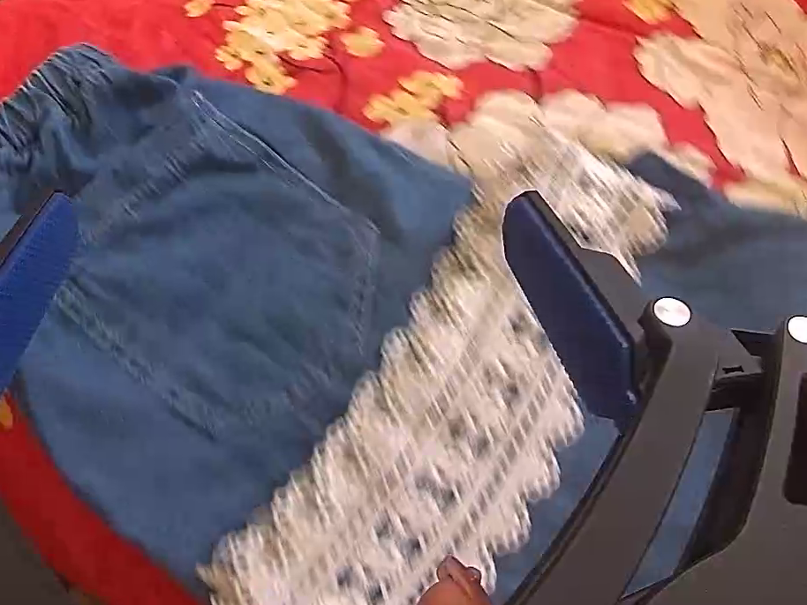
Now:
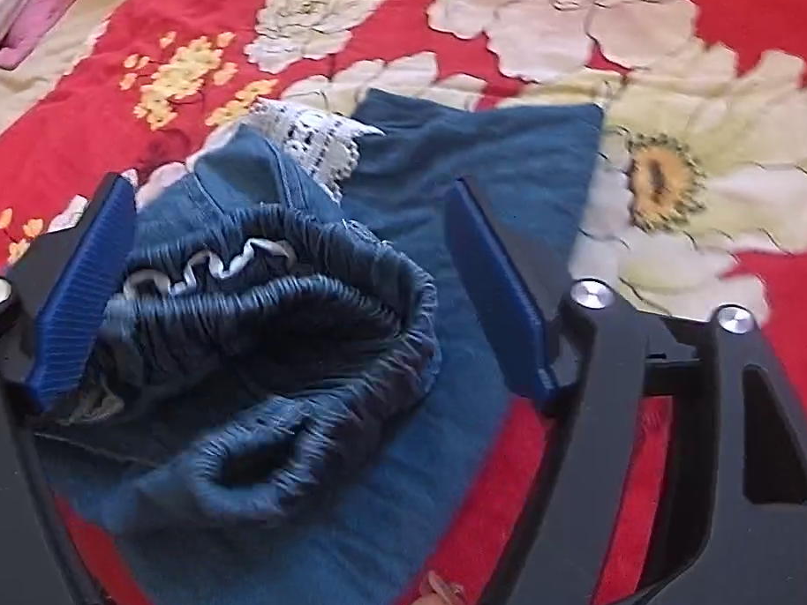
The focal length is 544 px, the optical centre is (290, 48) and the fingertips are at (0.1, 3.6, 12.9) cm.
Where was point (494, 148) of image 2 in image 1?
[775, 247]
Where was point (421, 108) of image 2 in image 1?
[690, 184]
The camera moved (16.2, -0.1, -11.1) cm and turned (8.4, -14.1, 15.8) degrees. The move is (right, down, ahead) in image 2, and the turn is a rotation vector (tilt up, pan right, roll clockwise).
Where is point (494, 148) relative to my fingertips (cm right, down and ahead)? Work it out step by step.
In image 1: (775, 247)
Lens distortion: too large to triangulate
Depth by eye ≈ 18.6 cm
Right of the camera ≈ 7.4 cm
Down from the camera ≈ 3.7 cm
Offset = (right, down, depth) - fingertips = (7.4, 3.7, 18.6) - (0.1, 3.6, 12.9) = (7.3, 0.1, 5.7) cm
Between the fingers? no
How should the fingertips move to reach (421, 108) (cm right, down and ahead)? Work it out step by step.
In image 1: (690, 184)
Lens distortion: too large to triangulate
Depth by eye ≈ 23.7 cm
Right of the camera ≈ 5.9 cm
Down from the camera ≈ 2.7 cm
Offset = (right, down, depth) - fingertips = (5.9, 2.7, 23.7) - (0.1, 3.6, 12.9) = (5.8, -0.9, 10.8) cm
Between the fingers? no
